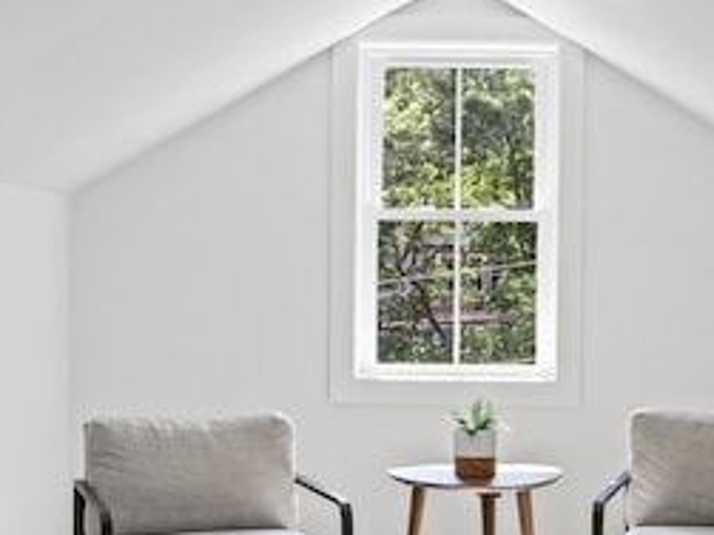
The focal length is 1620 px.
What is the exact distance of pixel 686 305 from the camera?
6476mm

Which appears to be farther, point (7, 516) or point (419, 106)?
point (419, 106)

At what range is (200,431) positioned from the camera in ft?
17.5

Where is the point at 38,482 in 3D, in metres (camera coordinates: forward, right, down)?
(6.14, -1.18, 0.80)

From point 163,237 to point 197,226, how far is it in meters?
0.14

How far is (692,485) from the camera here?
17.5ft

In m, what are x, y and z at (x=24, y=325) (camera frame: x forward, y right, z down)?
(5.97, -1.19, 0.21)

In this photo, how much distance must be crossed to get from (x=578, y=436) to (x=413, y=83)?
1606 mm

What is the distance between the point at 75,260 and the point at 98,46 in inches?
81.5

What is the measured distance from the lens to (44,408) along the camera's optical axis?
6231 mm

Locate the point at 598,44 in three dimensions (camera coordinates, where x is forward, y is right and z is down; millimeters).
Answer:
(6197, 926, -855)

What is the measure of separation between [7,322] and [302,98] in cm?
159

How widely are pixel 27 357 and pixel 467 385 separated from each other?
1.74 meters

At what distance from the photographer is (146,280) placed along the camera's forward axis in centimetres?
661

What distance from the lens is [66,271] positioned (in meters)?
6.56

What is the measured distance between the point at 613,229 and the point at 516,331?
0.59 meters

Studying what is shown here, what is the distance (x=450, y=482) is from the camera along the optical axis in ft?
17.4

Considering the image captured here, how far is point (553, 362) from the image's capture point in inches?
260

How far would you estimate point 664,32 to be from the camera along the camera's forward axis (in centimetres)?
539
